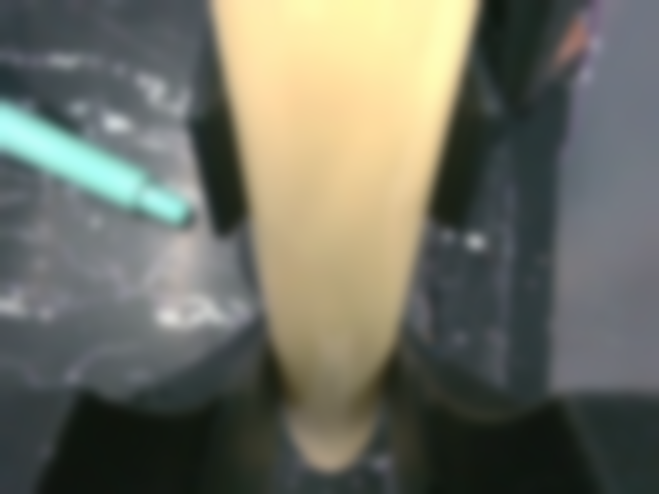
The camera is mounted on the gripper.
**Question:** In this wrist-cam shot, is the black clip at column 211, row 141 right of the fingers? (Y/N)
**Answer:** N

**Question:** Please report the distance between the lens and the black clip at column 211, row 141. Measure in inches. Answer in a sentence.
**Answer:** It's about 2.6 inches away.

